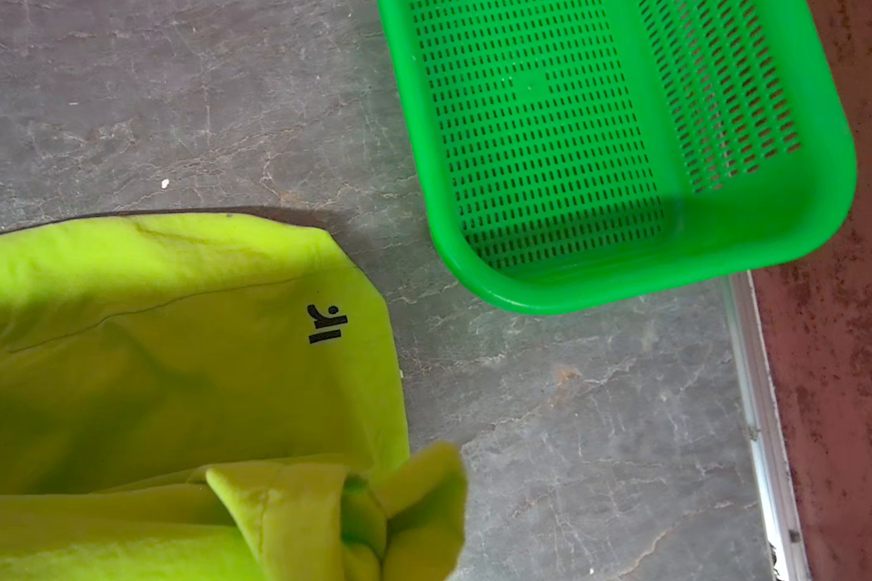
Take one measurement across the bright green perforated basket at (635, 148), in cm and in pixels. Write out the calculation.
Actual span ≈ 26.5 cm
Opposite edges: (415, 157), (826, 62)
Apparent span = √((826 − 415)² + (157 − 62)²) = 422 px
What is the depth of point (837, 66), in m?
0.32
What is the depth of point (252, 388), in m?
0.30
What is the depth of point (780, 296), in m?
0.37
